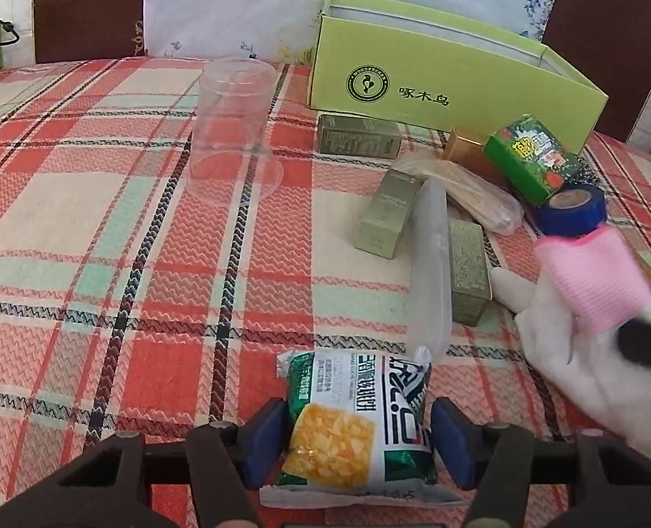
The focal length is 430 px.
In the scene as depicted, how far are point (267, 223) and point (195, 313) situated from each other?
7.8cm

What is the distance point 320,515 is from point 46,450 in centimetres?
11.2

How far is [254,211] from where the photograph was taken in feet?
0.84

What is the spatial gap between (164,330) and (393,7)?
42.9 centimetres

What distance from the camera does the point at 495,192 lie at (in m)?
0.28

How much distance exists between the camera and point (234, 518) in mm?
59

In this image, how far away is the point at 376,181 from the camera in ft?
0.98

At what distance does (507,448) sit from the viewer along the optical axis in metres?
0.09

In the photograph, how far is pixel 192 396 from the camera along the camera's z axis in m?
0.16

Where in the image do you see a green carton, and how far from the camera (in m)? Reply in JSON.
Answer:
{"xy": [532, 158], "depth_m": 0.286}

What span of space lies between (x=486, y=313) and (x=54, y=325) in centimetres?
22.5

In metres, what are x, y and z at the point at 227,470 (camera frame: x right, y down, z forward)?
(-0.020, 0.040, 0.076)

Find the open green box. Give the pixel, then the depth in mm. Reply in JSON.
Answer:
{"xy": [426, 81], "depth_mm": 340}

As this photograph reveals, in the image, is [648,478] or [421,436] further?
[421,436]

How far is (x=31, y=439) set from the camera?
5.27 inches

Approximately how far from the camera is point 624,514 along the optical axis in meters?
0.05

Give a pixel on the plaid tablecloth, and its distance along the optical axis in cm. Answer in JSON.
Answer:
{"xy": [52, 213], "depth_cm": 23.0}

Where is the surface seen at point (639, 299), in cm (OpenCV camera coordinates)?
(13.8, 1.3, 15.2)

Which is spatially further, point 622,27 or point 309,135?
point 622,27

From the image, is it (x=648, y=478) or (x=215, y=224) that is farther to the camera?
(x=215, y=224)

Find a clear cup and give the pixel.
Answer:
(236, 127)
